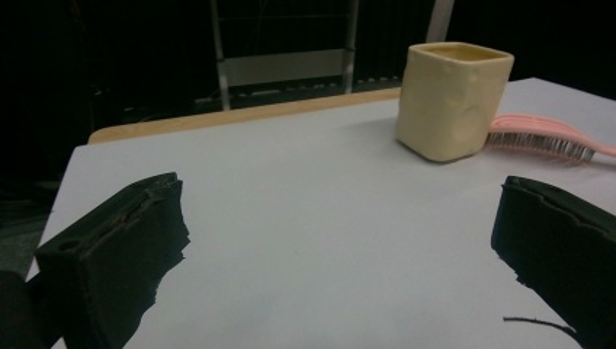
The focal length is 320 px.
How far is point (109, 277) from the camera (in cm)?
6.1
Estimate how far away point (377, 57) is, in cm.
229.8
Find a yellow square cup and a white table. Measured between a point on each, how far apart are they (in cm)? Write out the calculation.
Yellow square cup: at (449, 102), depth ≈ 30.6 cm
White table: at (291, 181), depth ≈ 31.7 cm
Difference in the image plane ≈ 17.3 cm
Depth difference = 31.7 - 30.6 = 1.1 cm
Total distance = √(difference in the image plane² + depth difference²) = √(17.3² + 1.1²) = 17.3 cm
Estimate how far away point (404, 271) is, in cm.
22.5
